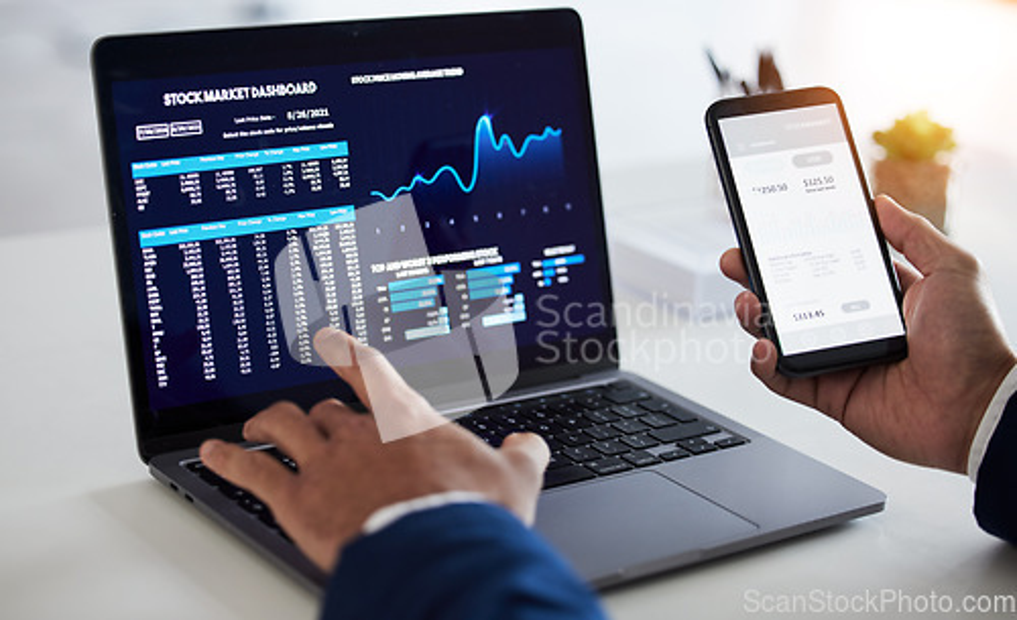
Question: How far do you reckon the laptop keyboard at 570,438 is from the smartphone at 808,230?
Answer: 0.162 m

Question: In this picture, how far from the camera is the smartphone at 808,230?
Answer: 0.970 m

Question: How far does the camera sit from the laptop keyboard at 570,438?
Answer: 0.949 m

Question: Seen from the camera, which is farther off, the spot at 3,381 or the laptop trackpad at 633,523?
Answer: The spot at 3,381

